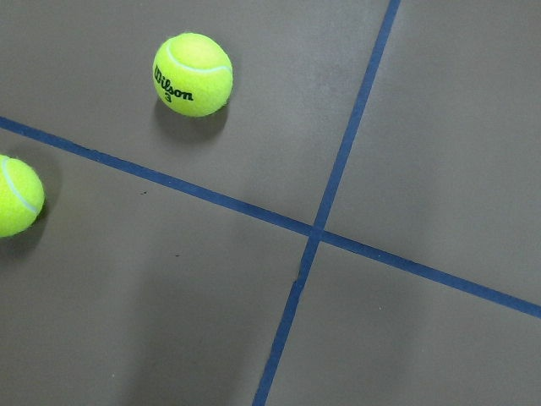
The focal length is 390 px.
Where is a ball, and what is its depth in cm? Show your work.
Pixel: (192, 69)
Edges: (193, 33), (193, 116)
Size in the image = 116 - 33 = 83 px
Actual size ≈ 6.6 cm
Distance = focal length × actual size / size in the image = 390 × 6.6 / 83 = 31.0 cm
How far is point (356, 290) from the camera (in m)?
0.34
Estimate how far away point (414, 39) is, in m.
0.38
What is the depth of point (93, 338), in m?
0.34
